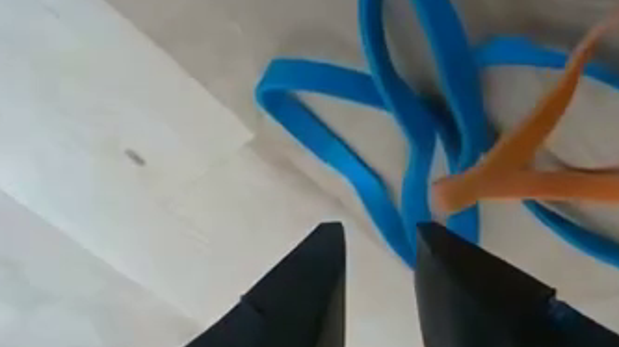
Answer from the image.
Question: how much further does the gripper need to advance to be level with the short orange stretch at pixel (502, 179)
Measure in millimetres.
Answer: 11

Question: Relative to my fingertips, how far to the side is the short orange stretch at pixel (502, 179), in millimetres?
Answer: 23 to the right

